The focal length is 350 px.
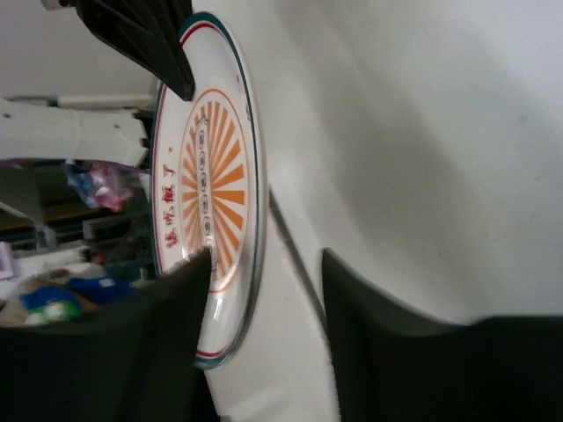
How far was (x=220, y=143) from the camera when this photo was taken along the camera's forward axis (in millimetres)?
179

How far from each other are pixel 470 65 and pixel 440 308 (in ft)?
0.668

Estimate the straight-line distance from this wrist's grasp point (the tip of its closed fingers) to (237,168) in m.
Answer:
0.043

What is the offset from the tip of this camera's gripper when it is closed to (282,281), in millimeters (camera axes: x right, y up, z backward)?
(8, -81, -366)

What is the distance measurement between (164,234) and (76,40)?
64.2 cm

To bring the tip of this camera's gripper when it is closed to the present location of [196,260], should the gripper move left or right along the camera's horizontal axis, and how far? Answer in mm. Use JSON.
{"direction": "left", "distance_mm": 24}

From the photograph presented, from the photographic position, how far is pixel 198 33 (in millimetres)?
177

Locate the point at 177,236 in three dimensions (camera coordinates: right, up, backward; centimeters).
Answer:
(-7.4, -1.4, -24.3)

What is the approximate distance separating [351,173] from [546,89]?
0.599ft

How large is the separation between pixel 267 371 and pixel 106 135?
46.8 cm

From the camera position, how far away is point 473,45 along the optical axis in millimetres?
248

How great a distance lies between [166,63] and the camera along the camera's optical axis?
7.73 inches

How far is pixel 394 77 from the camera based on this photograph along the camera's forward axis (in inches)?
12.03

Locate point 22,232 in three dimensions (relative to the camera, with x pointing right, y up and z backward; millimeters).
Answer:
(-2954, -186, -3879)

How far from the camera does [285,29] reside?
0.414 metres

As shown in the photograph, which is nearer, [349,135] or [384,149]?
[384,149]

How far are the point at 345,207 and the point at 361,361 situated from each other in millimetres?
328

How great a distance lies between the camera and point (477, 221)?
269 millimetres

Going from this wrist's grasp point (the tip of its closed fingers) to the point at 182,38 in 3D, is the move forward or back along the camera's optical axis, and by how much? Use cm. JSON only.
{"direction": "forward", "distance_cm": 4.2}

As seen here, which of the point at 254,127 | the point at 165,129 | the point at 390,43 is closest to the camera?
the point at 254,127

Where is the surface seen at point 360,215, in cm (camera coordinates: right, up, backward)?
(8.4, 0.0, -37.0)

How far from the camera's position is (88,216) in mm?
3589

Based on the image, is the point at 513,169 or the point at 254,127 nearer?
the point at 254,127

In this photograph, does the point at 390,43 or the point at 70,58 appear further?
the point at 70,58

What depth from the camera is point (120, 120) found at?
48.8 cm

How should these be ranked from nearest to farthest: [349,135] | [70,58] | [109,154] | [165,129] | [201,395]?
[165,129], [349,135], [109,154], [70,58], [201,395]

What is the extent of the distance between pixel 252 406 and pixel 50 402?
0.757 metres
